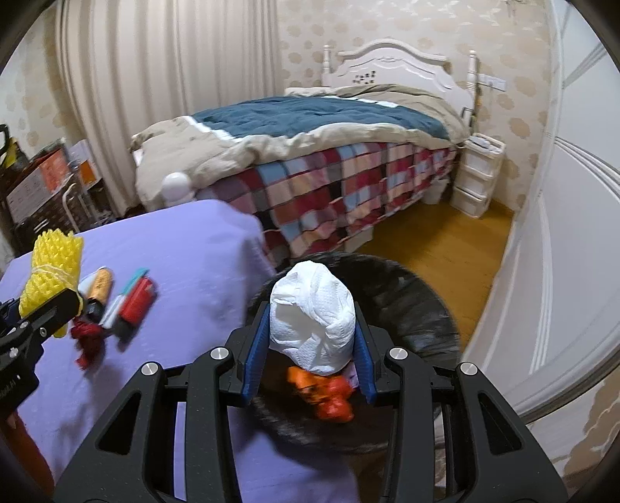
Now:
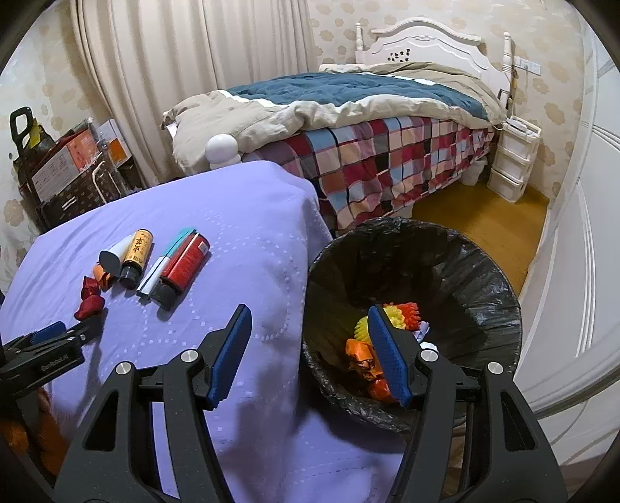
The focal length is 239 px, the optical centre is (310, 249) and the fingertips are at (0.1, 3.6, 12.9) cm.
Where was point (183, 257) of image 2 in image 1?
[135, 297]
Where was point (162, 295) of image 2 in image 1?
[120, 329]
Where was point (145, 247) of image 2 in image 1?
[106, 285]
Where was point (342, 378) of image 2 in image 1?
[285, 403]
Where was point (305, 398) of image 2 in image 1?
[250, 421]
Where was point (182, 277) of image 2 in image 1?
[135, 315]
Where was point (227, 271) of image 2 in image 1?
[172, 310]
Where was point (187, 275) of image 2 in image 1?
[138, 313]
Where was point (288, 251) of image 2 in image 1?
[224, 291]
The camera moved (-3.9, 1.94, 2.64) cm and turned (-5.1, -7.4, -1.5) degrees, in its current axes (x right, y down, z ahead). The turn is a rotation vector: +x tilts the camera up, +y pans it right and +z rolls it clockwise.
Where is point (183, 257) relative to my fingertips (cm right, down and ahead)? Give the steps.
Same point in image 1: (135, 297)
Lens distortion: too large to triangulate
Depth ≈ 17.9 cm
Right of the camera ≈ -10.6 cm
Down from the camera ≈ 0.7 cm
From the fingertips = (right, down, depth) − fingertips = (-10.6, 0.7, 17.9) − (0.1, 3.6, 12.9) = (-10.7, -2.9, 5.0) cm
Is that point where the fingertips would close? no
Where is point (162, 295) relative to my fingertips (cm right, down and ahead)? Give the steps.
Same point in image 1: (120, 329)
Lens distortion: too large to triangulate
Depth ≈ 15.8 cm
Right of the camera ≈ -11.5 cm
Down from the camera ≈ 3.5 cm
From the fingertips = (right, down, depth) − fingertips = (-11.5, 3.5, 15.8) − (0.1, 3.6, 12.9) = (-11.6, -0.1, 2.9) cm
Is that point where the fingertips would close? no
